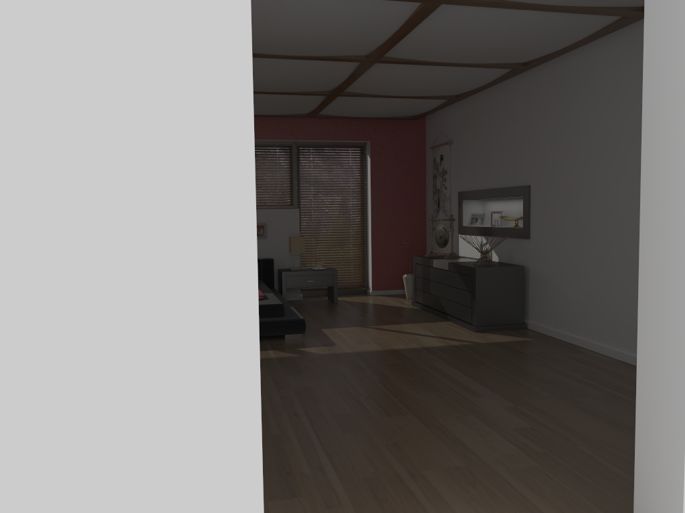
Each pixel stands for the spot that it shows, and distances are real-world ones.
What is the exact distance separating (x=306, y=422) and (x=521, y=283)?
3.15 meters

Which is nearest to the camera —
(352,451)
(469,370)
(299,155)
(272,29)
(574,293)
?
(352,451)

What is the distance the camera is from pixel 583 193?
15.8 ft

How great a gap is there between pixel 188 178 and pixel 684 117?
4.46 feet

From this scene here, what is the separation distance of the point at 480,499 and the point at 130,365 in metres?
1.59

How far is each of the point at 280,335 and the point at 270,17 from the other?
9.55ft

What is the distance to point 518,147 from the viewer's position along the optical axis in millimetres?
5794

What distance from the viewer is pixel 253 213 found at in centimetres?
137

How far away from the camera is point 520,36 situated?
13.4 ft

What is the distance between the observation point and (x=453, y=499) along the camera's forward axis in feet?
7.63

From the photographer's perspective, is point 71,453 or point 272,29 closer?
point 71,453

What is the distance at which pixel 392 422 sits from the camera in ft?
10.5

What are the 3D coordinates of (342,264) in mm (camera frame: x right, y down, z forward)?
(-5, 116, 8210)

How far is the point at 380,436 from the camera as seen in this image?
9.84 feet

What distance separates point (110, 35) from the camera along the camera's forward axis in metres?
1.28

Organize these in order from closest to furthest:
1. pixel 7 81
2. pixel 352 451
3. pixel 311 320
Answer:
pixel 7 81 → pixel 352 451 → pixel 311 320

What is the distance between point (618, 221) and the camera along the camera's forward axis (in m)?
4.43

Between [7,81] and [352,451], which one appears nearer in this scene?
[7,81]

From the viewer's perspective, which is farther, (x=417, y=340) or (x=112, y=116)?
(x=417, y=340)

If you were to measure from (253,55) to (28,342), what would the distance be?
375 centimetres

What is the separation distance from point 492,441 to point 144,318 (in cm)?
212

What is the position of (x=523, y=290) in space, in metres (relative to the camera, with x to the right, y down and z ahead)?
(1.73, 0.32, 5.66)

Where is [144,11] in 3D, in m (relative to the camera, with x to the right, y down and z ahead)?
(-0.43, -0.53, 1.29)
